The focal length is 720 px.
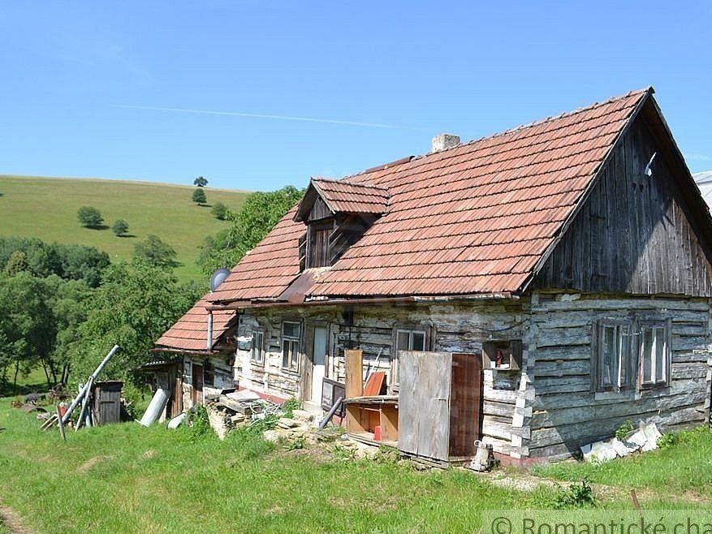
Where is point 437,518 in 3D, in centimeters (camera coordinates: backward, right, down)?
(-847, 97, 297)

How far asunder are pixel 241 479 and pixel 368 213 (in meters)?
6.81

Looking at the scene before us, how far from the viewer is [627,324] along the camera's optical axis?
12793 millimetres

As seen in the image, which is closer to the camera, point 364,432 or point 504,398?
point 504,398

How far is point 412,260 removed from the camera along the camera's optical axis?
44.0 feet

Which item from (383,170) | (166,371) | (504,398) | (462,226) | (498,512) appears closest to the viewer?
(498,512)

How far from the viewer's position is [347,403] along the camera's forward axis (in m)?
13.3

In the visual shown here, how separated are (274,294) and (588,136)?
7722mm

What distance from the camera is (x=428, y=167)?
56.0ft

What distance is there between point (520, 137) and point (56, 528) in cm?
1124

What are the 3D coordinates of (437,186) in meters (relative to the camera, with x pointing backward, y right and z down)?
(-15.69, 1.78, -1.77)

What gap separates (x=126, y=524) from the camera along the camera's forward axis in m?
10.2

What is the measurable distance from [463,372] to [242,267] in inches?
410

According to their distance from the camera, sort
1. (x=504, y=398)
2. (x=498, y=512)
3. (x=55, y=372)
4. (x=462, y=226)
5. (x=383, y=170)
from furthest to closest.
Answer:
(x=55, y=372)
(x=383, y=170)
(x=462, y=226)
(x=504, y=398)
(x=498, y=512)

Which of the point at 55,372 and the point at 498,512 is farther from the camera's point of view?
the point at 55,372

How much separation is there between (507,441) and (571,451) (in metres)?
1.41

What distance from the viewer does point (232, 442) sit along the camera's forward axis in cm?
1468

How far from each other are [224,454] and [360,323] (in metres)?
3.64

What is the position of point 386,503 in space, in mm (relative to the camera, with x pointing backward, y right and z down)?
(-9508, 399, 3139)

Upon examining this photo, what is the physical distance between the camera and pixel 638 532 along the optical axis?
23.4ft

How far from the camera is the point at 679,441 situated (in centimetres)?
1291

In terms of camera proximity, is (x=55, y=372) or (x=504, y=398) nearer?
(x=504, y=398)

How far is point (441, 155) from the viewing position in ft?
56.9
